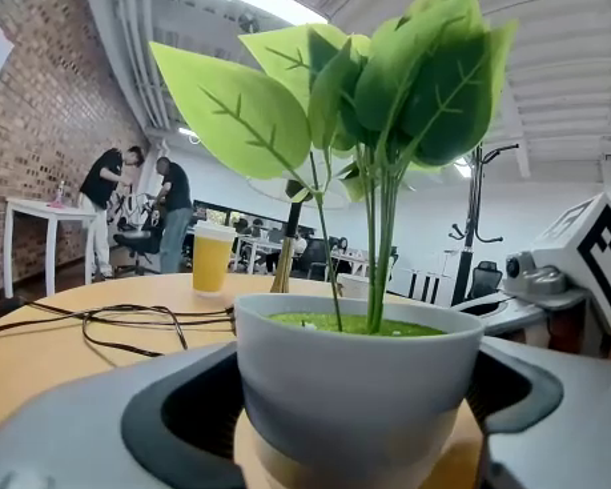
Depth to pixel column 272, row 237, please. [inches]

It's 152.2in away.

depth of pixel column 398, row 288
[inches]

Looks like 159.8in.

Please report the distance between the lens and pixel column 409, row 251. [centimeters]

Maybe 407.9cm.

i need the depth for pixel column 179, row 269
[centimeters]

Roughly 351.4cm.

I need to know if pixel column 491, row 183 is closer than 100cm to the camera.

no

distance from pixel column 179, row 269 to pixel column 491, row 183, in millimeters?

About 5936mm apart.

